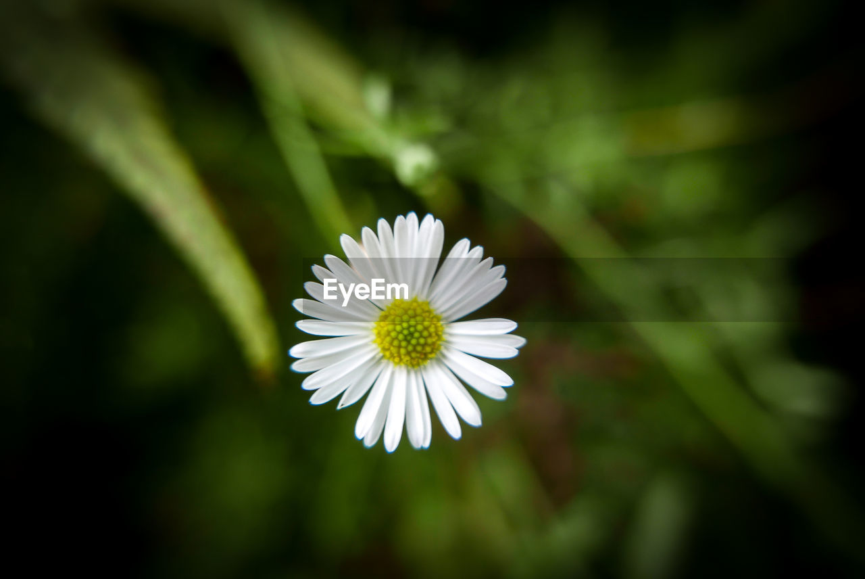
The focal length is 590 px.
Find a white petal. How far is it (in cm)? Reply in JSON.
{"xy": [395, 410], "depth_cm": 5.2}
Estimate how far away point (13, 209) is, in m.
0.079
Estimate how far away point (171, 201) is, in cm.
5.4
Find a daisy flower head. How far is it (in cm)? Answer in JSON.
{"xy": [404, 331], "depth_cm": 5.6}
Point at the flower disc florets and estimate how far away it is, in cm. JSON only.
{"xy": [409, 332], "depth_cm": 5.6}
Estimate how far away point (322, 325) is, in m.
0.051
